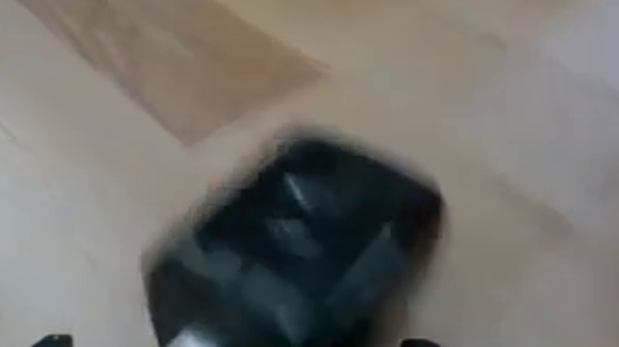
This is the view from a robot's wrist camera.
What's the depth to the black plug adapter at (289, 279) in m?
0.090 metres.
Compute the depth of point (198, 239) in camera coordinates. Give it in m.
0.095 metres.
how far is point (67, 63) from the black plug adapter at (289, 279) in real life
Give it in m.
0.126 metres.
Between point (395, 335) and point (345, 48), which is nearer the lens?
Point (395, 335).
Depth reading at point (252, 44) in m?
0.194 metres.
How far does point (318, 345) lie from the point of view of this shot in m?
0.086 metres.
